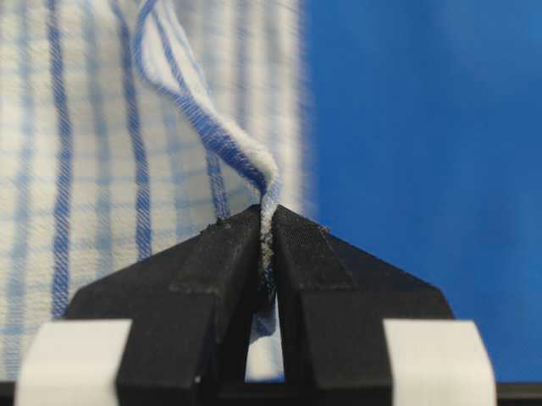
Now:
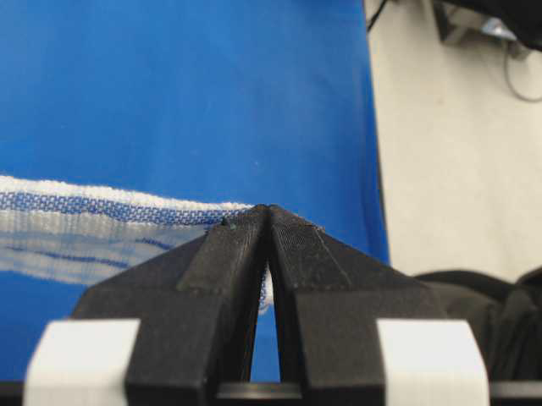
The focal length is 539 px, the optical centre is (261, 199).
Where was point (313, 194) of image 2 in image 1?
out of view
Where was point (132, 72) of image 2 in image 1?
out of view
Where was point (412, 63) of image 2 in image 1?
out of view
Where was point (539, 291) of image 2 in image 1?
out of view
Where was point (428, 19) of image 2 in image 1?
out of view
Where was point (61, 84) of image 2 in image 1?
out of view
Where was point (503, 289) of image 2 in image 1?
out of view
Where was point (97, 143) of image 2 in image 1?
out of view
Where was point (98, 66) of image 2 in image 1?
out of view
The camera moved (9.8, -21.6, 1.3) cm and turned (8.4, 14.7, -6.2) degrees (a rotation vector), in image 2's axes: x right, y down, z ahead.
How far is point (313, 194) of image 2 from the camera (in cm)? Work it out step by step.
Match in image 1: out of view, so can't triangulate
Estimated depth: about 40.0 cm
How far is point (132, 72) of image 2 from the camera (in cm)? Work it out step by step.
Match in image 1: out of view, so can't triangulate
Estimated depth: about 38.2 cm
